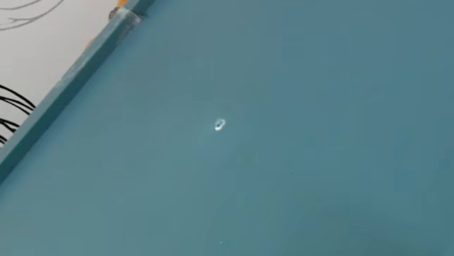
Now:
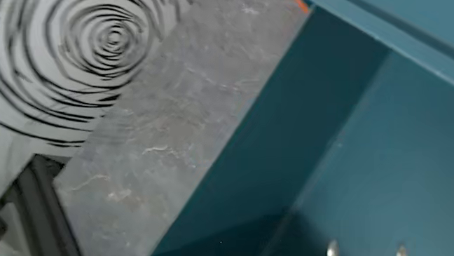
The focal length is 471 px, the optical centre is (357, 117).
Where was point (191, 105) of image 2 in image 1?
out of view
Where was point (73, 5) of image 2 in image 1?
out of view
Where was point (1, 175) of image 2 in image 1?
out of view
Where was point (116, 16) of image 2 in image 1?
out of view
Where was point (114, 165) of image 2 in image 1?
out of view
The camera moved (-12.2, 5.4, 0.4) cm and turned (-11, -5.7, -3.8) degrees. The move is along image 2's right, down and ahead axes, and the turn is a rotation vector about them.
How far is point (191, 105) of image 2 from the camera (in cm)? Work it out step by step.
In image 1: out of view, so can't triangulate
Depth by eye: about 54.0 cm
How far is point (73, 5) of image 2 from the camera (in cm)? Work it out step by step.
In image 1: out of view, so can't triangulate
Depth by eye: about 60.0 cm
